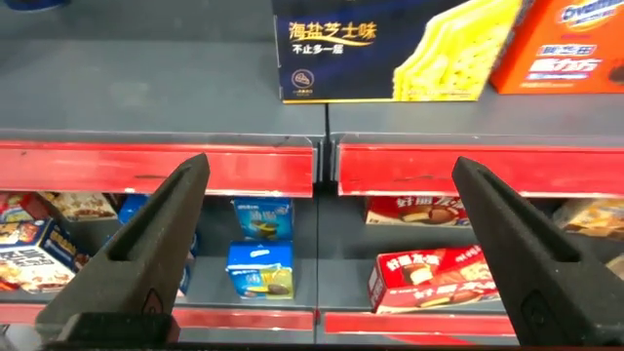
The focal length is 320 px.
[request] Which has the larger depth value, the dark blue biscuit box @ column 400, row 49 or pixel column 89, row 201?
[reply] pixel column 89, row 201
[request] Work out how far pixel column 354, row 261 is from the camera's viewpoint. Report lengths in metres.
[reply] around 0.602 m
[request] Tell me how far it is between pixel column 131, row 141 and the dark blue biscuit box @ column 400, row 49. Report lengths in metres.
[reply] around 0.214 m
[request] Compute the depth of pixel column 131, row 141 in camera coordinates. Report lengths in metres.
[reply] around 0.246 m
